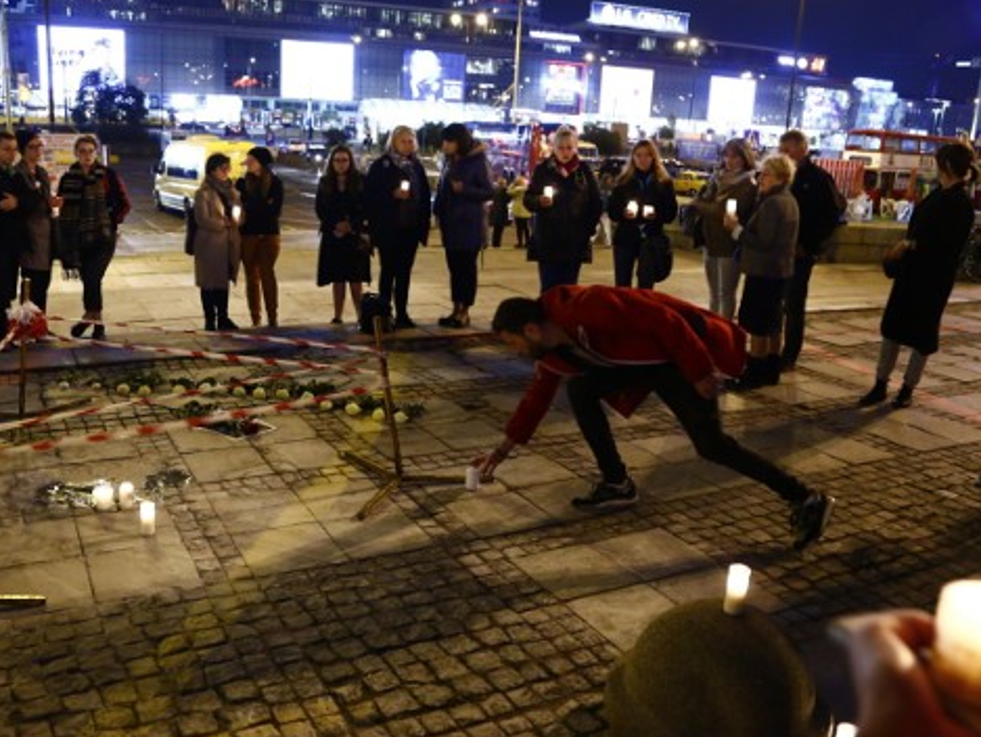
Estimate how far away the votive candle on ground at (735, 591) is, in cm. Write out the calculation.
Endpoints: (738, 562), (733, 614)
True size ≈ 18.0 cm
Apparent size = √((738 − 733)² + (614 − 562)²) = 52 px
Focal length ≈ 950 px
Distance = focal length × true size / apparent size = 950 × 18.0 / 52 = 328.8 cm
